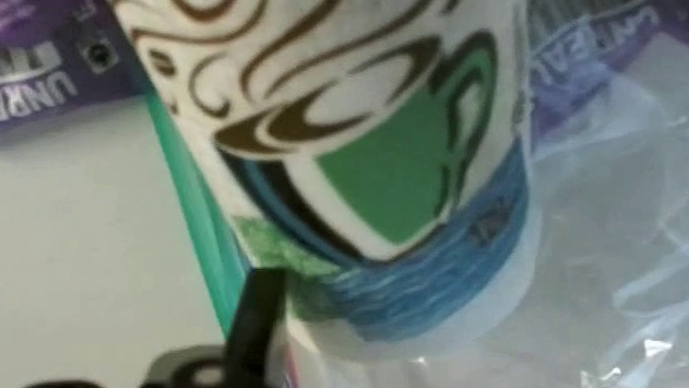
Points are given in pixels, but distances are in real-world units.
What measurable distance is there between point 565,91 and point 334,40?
8.0 centimetres

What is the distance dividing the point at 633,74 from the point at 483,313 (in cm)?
7.0

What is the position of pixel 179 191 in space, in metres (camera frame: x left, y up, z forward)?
(0.044, 0.001, 0.212)

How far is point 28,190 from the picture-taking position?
0.699 feet

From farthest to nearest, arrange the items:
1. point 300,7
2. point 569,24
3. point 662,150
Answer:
point 662,150, point 569,24, point 300,7

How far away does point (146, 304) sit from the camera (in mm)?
226

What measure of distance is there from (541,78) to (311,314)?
0.073 meters

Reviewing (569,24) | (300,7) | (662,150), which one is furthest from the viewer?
(662,150)

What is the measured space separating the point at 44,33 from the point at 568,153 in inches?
5.05

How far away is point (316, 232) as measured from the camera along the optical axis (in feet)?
0.474

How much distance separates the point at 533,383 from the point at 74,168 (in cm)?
14.3

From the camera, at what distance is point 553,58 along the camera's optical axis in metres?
0.176

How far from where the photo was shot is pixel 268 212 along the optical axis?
0.146 metres

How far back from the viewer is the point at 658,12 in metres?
0.171

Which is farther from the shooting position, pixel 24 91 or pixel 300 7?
pixel 24 91

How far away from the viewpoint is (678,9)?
0.170 metres

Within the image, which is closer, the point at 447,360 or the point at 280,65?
the point at 280,65

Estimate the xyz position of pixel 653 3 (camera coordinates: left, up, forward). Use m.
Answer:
(-0.065, 0.040, 0.170)

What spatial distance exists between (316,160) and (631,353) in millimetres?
139

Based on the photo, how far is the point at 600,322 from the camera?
22.5cm

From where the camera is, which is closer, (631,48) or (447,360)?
(631,48)

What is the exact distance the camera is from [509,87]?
143 mm

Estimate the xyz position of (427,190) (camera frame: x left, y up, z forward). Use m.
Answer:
(-0.014, 0.001, 0.140)
